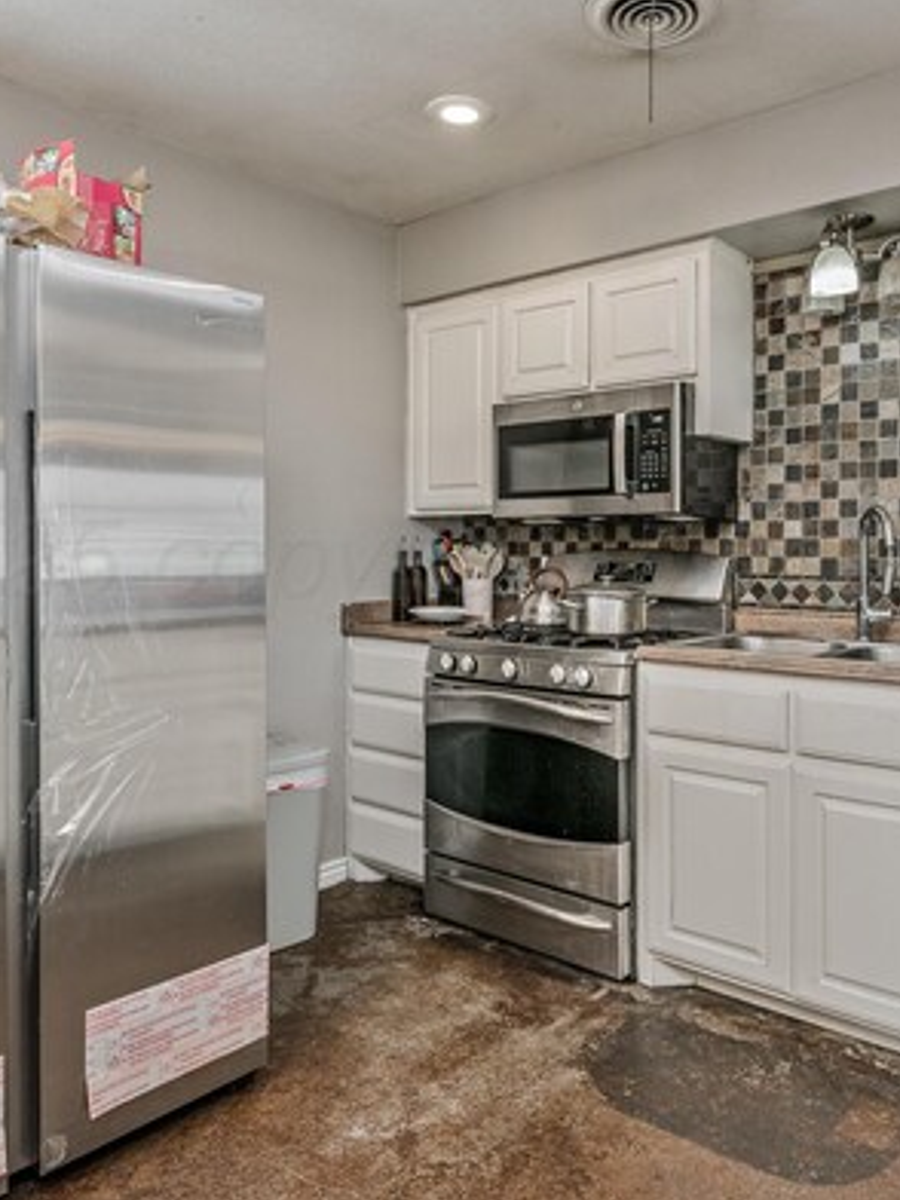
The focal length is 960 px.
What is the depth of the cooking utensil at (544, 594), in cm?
302.1
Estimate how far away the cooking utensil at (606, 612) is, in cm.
286.9
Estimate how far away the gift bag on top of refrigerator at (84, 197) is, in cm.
205.3
